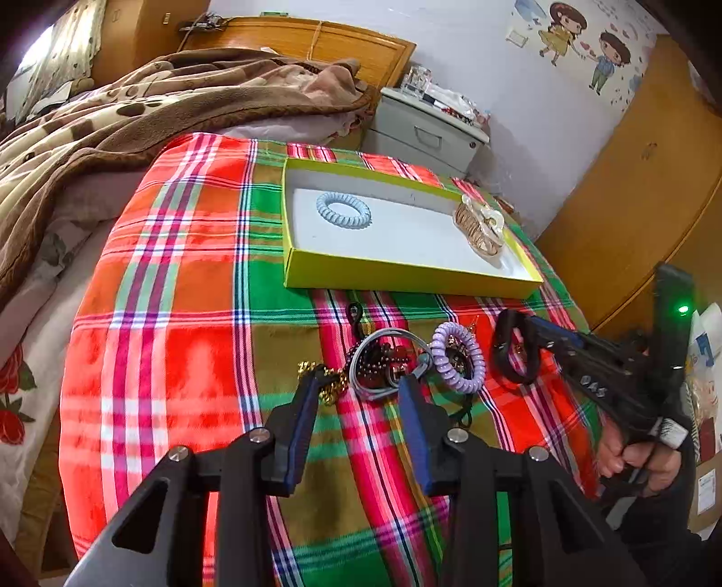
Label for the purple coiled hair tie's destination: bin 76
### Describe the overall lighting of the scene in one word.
Bright

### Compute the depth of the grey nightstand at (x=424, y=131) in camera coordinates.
Approximately 0.782m

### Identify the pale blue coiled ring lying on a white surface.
It is a spiral hair tie.

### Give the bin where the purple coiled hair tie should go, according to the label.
Bin 76

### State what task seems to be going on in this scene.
Hair ties and similar accessories are being sorted into a shallow box using hand-held grippers.

